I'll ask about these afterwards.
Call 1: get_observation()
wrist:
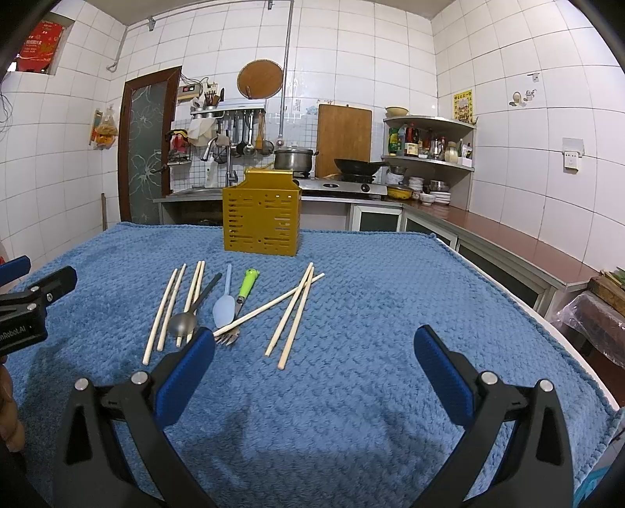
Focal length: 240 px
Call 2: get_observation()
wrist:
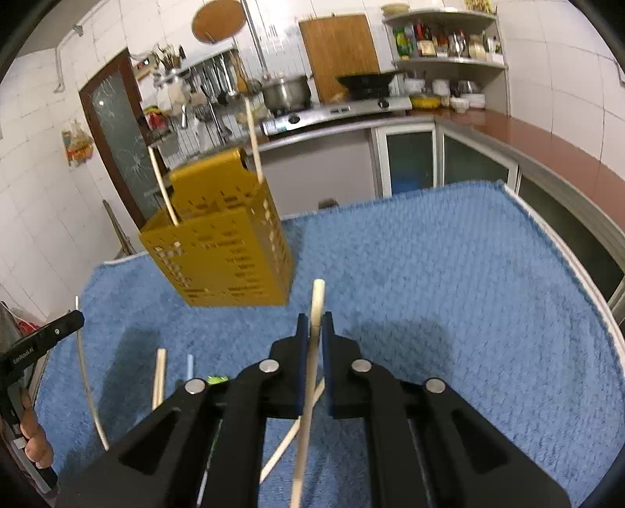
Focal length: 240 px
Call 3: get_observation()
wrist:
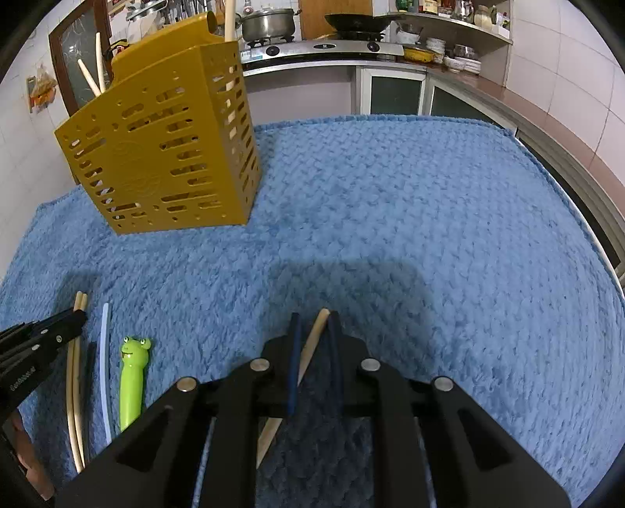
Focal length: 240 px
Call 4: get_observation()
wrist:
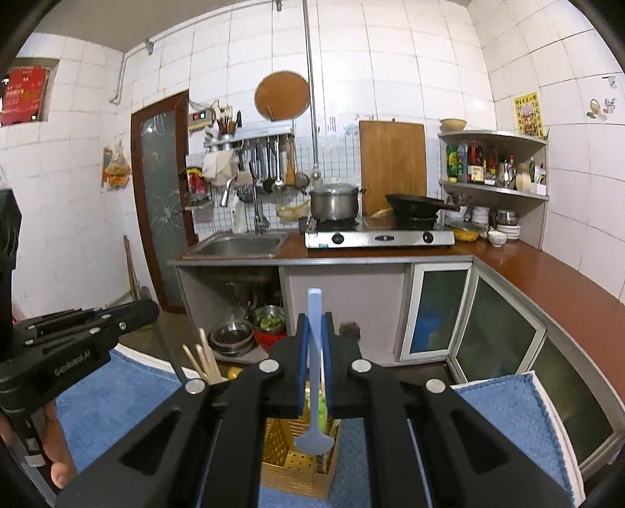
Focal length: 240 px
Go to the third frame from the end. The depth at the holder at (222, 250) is twenty-three centimetres.
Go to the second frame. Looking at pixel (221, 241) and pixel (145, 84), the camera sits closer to pixel (221, 241).
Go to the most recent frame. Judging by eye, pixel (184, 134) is one hundred forty-two centimetres from the camera.
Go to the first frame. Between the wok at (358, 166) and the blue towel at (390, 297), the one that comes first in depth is the blue towel.
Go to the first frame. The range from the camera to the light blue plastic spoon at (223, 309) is twenty-seven centimetres.
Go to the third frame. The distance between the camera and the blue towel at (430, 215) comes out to seventeen centimetres.
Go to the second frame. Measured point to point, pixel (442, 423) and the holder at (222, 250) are twenty-three centimetres apart.
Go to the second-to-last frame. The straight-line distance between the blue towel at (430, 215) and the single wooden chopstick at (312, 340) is thirteen centimetres.
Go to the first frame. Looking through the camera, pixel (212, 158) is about one hundred sixty-four centimetres away.
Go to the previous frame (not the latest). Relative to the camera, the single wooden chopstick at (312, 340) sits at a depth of twelve centimetres.
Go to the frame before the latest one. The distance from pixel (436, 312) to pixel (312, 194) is thirteen centimetres.
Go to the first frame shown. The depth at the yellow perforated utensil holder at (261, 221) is forty-six centimetres.
